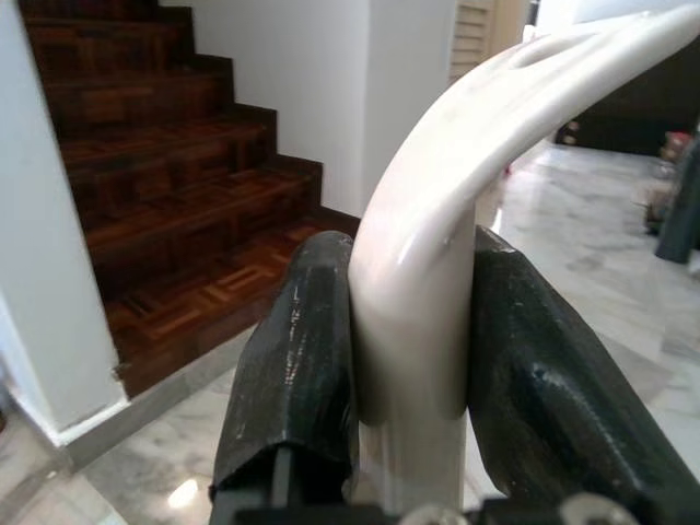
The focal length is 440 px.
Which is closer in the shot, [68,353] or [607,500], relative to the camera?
[607,500]

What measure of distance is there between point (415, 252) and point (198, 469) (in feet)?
3.354

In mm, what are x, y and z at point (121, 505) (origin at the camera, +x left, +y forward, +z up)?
(443, 851, -484)

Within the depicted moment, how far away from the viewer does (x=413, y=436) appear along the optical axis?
7.5cm

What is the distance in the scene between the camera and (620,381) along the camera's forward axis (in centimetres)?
7.0

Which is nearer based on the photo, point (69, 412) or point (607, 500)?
point (607, 500)

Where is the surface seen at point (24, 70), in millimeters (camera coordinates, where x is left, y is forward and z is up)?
(532, 720, 303)

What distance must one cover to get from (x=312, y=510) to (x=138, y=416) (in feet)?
3.536

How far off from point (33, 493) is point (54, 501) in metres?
0.051

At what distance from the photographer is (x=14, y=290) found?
76.9 cm

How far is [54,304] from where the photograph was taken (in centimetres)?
81.5

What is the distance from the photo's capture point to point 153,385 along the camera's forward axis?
100.6cm

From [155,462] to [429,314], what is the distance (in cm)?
106.1

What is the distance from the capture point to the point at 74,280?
83.3 centimetres

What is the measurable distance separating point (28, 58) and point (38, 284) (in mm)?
385

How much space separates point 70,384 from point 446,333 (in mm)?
1011

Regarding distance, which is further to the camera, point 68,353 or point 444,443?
point 68,353

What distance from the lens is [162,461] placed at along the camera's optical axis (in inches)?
36.90

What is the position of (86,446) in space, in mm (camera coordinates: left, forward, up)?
(547, 911, -396)

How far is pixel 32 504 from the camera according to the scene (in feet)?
2.809

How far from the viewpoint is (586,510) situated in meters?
0.072
